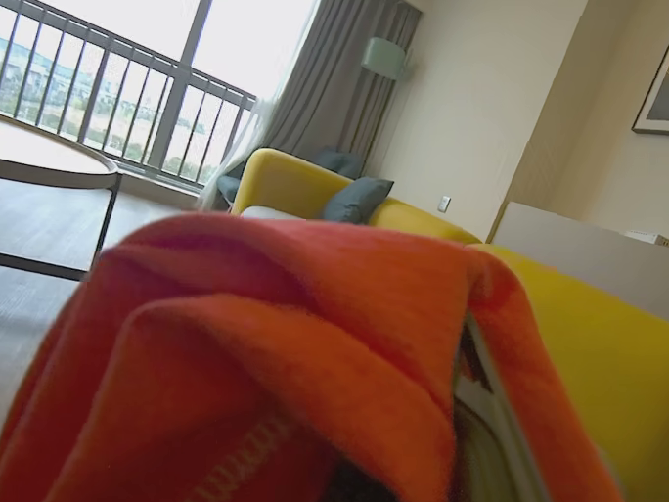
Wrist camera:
Question: Depth of the yellow sofa at x=638, y=380 from the viewer?
A. 0.6 m
B. 0.9 m
Answer: B. 0.9 m

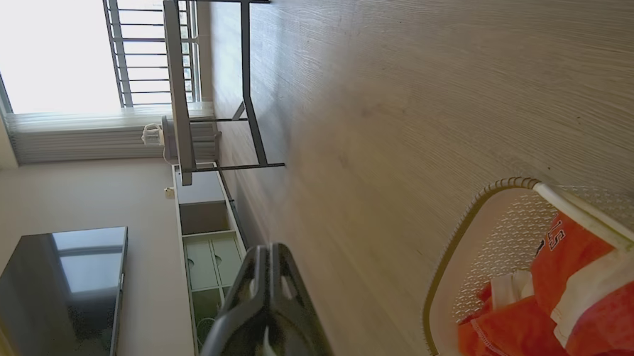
Question: Depth of the metal-legged table at x=177, y=85 from the viewer?
A. 5.3 m
B. 1.3 m
C. 2.6 m
Answer: B. 1.3 m

